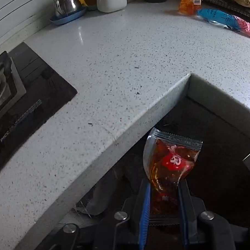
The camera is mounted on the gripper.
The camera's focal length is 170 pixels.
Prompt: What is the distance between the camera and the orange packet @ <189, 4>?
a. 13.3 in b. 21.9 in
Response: a

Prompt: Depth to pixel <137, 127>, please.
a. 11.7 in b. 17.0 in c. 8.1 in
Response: c

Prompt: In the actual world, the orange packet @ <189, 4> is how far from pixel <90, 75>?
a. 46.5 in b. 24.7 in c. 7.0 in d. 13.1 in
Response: d

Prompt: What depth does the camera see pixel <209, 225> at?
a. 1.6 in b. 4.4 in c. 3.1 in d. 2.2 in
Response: d

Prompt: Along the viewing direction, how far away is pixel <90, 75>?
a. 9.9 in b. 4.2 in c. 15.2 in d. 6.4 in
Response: a

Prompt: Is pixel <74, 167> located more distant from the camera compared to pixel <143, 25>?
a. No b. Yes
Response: a

